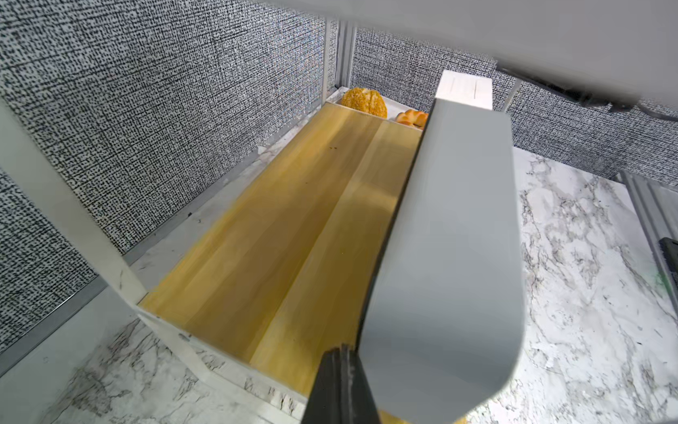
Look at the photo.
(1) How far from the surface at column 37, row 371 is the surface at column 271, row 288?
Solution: Just about 28 cm.
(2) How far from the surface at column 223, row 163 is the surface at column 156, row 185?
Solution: Just about 12 cm.
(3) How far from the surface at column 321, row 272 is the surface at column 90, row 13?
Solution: Just about 34 cm.
